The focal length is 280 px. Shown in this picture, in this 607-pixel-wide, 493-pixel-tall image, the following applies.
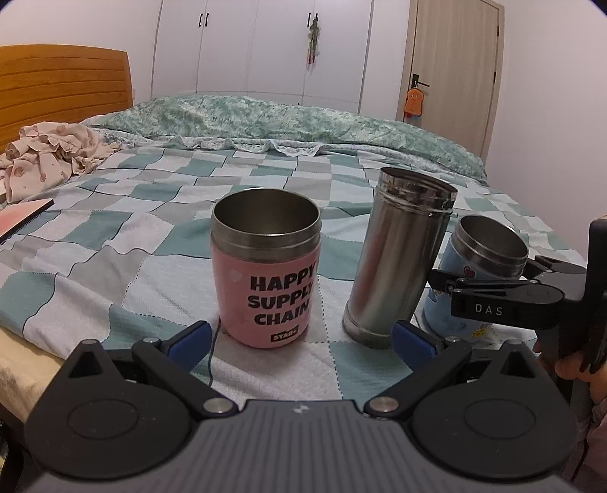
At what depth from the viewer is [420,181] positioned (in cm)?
20.3

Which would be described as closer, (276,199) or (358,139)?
(276,199)

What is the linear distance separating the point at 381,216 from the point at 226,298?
12.8cm

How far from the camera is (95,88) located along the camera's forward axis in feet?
3.65

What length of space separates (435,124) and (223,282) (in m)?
2.33

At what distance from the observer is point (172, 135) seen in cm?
93.8

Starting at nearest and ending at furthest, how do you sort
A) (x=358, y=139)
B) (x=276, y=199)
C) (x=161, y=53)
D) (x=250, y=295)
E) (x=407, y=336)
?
1. (x=407, y=336)
2. (x=250, y=295)
3. (x=276, y=199)
4. (x=358, y=139)
5. (x=161, y=53)

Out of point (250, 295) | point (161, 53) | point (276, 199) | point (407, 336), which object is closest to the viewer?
point (407, 336)

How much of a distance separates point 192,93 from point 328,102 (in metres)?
1.08

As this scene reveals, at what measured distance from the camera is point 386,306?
0.726 feet

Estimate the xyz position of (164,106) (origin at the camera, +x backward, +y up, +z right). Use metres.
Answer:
(-0.998, 0.624, -0.595)

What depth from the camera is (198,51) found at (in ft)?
5.60

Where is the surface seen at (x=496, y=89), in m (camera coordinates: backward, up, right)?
(-1.713, 1.386, 1.645)

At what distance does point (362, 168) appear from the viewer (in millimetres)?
823

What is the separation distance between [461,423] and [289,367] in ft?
0.57

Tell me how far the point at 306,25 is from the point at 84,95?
62.46 inches

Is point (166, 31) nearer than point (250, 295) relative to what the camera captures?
No

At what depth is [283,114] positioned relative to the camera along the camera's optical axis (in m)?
1.03

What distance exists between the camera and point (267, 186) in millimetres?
577

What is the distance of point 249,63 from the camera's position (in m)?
1.77

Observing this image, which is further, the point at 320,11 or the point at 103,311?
the point at 320,11

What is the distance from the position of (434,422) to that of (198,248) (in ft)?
1.06

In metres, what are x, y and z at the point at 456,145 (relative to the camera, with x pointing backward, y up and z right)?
(-1.095, 0.486, 0.697)
